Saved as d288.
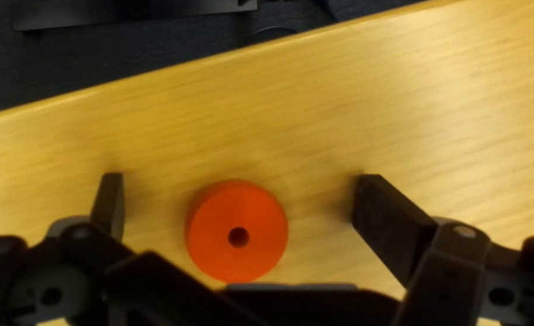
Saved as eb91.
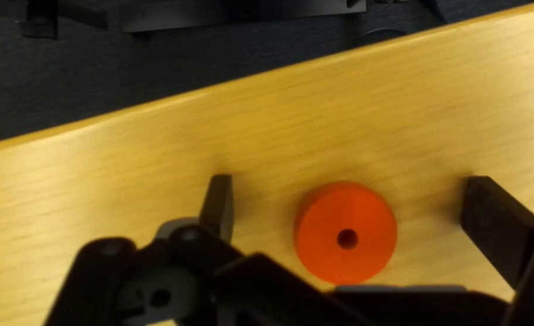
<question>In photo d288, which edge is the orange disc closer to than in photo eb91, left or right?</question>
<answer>Left</answer>
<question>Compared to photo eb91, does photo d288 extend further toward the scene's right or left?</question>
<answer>Right</answer>
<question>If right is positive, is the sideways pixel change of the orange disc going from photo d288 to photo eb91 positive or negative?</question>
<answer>Positive</answer>
